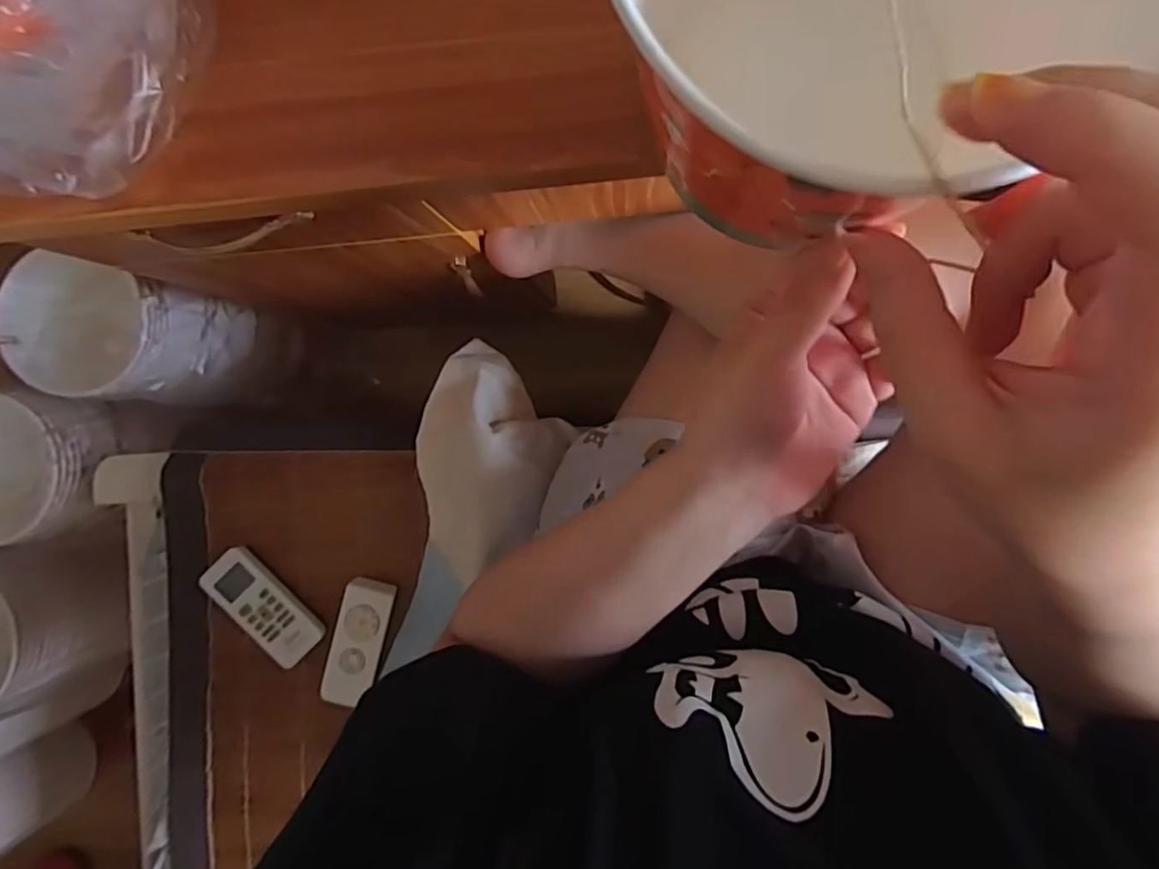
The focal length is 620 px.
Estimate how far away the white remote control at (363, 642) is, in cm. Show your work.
Edge pixels: (372, 580), (342, 707)
Real size parallel to the image plane ≈ 13.4 cm
Size in pixels = sqrt((372 - 342)^2 + (707 - 580)^2) = 130 px
Depth = focal length * real size / size in pixels = 620 * 13.4 / 130 = 63.9 cm
